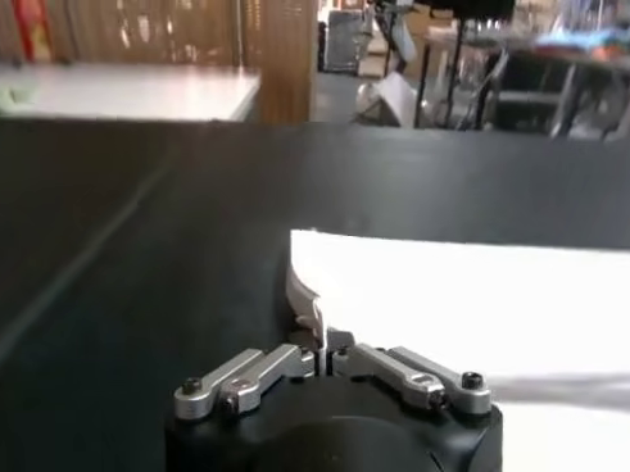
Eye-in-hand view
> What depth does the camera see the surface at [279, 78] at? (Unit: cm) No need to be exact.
Close to 110 cm.
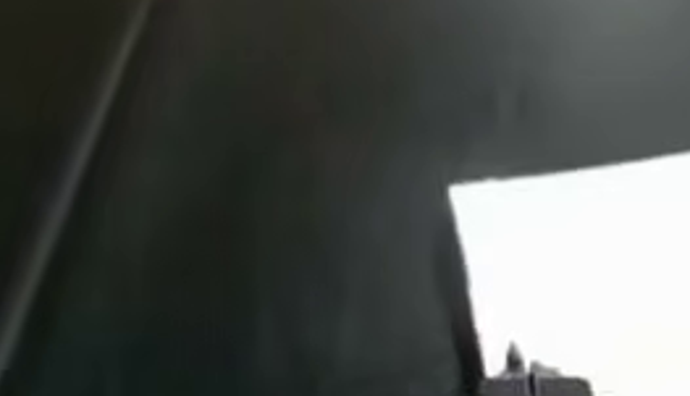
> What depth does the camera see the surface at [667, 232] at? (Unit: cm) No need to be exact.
Close to 30 cm.
